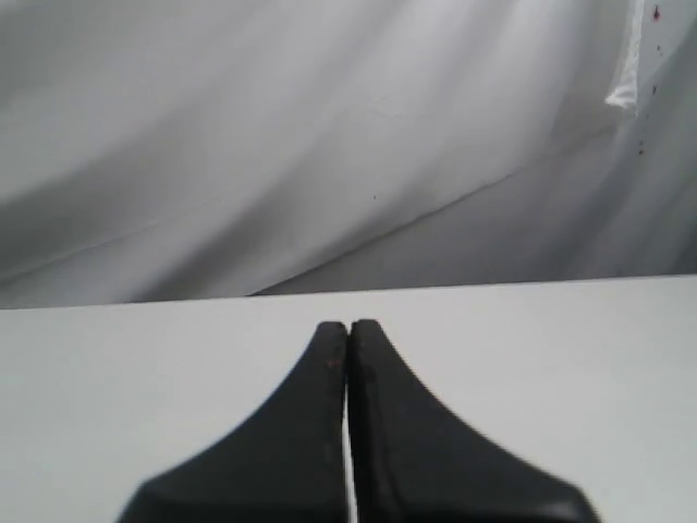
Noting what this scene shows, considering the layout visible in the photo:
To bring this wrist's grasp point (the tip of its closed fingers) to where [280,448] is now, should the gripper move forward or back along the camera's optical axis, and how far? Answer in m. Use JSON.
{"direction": "back", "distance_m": 0.052}

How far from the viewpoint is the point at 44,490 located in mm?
382

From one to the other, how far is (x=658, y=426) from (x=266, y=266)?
0.609 metres

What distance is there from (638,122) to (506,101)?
270 mm

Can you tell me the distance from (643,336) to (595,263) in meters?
0.549

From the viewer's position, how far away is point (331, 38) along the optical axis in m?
0.794

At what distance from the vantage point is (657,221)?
1041 millimetres

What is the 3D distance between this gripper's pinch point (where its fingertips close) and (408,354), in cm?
42.1

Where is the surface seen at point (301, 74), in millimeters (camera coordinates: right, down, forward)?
(-68, -242, 799)

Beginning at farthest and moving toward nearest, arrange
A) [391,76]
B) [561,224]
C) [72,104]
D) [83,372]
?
1. [561,224]
2. [391,76]
3. [72,104]
4. [83,372]

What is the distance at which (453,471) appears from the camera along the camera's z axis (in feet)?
0.202

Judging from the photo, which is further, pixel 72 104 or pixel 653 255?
pixel 653 255

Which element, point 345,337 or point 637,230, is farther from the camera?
point 637,230

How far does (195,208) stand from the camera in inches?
32.27

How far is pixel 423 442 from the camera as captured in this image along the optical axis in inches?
2.74

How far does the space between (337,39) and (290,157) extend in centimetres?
18.7

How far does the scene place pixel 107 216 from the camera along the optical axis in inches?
31.18

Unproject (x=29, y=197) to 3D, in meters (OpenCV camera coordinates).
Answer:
(-0.442, -0.055, 0.757)

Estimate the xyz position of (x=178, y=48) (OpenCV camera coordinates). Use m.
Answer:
(-0.234, -0.262, 0.749)

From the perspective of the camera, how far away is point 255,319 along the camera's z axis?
1.993 ft

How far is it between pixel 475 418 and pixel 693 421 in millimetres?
167

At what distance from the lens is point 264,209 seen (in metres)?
0.850

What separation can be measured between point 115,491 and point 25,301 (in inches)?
21.34

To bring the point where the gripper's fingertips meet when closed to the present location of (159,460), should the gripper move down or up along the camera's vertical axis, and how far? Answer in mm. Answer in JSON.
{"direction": "down", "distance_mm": 136}

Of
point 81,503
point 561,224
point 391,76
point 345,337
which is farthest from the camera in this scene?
point 561,224

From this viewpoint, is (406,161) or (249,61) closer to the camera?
(249,61)

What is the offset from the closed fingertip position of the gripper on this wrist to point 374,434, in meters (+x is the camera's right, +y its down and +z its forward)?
(0.002, -0.005, -0.045)
